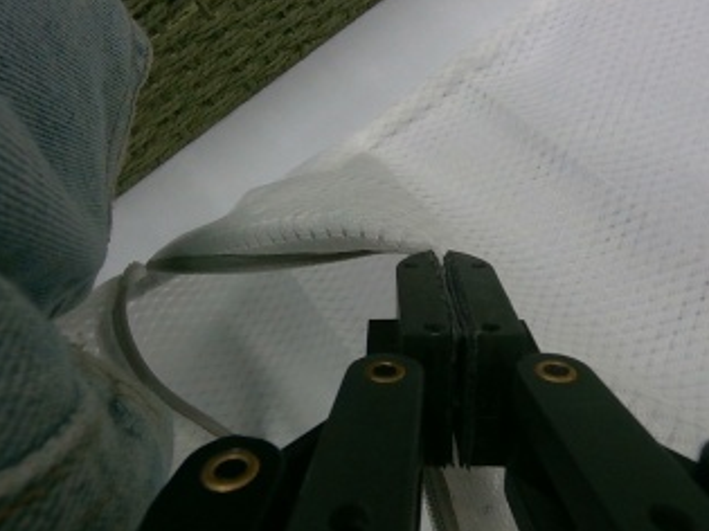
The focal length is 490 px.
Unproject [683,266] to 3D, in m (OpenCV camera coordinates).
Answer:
(0.146, 0.001, 0.205)

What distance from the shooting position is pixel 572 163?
0.799 ft

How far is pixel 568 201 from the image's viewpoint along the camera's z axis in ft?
0.77

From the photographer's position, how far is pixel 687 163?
223 millimetres

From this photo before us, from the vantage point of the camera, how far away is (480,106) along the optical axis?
278mm

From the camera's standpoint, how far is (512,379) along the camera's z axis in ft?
0.26

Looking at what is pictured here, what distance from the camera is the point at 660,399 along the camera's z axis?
18.7cm

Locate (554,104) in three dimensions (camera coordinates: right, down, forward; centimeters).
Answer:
(11.1, -8.9, 26.2)

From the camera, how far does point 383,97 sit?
30.5 cm

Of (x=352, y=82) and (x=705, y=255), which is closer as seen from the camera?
(x=705, y=255)

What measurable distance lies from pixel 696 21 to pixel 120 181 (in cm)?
36.2

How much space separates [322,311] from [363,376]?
0.604 ft

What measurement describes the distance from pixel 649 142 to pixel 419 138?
121mm

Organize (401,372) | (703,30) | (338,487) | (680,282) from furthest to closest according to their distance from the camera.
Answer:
1. (703,30)
2. (680,282)
3. (401,372)
4. (338,487)

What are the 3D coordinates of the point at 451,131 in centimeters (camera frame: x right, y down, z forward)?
(5.6, -7.7, 27.7)

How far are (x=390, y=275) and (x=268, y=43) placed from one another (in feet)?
0.59

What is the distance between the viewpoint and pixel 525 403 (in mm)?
66

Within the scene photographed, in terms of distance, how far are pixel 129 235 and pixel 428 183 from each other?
0.19m

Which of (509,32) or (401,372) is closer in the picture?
(401,372)

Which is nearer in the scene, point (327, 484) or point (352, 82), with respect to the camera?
point (327, 484)

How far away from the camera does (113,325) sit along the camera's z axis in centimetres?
27.6

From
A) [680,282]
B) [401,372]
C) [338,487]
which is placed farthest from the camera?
[680,282]

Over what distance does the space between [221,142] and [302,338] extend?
156 millimetres
